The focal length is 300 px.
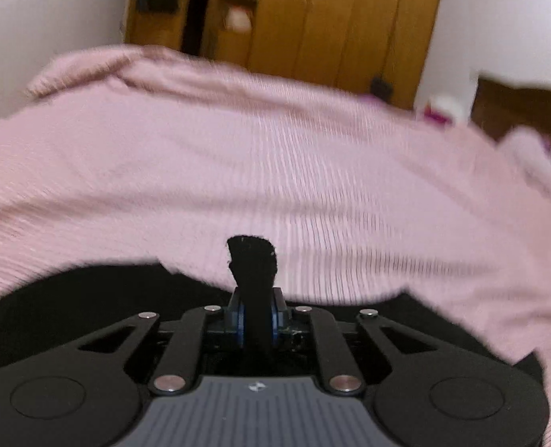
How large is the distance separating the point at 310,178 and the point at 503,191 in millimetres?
781

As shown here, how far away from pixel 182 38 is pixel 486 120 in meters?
2.812

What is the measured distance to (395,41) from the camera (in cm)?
241.0

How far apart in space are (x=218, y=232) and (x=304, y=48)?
8.885 ft

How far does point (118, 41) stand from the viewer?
263.4 cm

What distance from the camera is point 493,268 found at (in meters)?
0.376

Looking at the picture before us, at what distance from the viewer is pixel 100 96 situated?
65.9cm

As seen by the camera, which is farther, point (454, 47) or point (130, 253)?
point (454, 47)

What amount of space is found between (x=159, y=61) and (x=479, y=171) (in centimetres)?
117.8

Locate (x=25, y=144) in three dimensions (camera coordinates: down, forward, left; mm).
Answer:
(-150, 397, 456)

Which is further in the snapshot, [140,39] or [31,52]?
[140,39]

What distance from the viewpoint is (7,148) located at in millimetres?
373

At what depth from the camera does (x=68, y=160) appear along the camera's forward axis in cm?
37.2

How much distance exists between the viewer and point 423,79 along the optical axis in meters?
2.613

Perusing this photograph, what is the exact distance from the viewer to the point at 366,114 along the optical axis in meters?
0.971

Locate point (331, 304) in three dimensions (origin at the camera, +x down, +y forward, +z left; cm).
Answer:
(7.7, 27.7, -5.4)

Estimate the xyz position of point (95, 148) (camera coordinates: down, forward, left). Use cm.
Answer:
(-12.7, 42.4, 29.7)

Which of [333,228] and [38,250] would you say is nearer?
[38,250]

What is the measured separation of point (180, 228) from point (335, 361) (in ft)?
0.897

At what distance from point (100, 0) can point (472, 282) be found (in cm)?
335.7

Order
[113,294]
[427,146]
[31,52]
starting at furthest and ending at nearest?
[31,52], [427,146], [113,294]

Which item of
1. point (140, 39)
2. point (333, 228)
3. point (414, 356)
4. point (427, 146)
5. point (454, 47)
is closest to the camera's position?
point (414, 356)

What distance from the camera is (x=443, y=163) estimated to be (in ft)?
2.645
